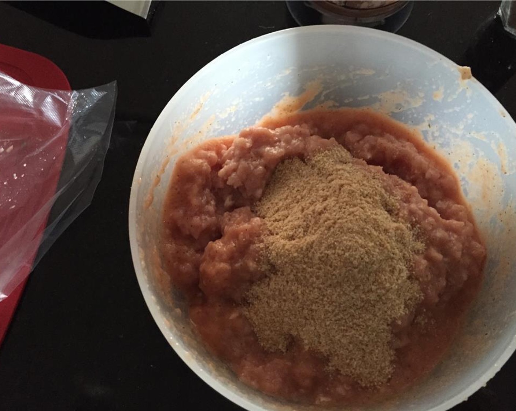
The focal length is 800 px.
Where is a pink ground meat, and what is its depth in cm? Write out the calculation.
Location: (236, 233)
Edges: (164, 228), (481, 269)
Span in pixels = sqrt((481 - 164)**2 + (269 - 228)**2) = 320 px
Physical span ~ 18.0 cm
Depth = focal length * physical span / span in pixels = 800 * 18.0 / 320 = 45.0 cm
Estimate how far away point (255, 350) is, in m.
0.436
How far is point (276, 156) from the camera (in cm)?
45.0
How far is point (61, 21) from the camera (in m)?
0.525
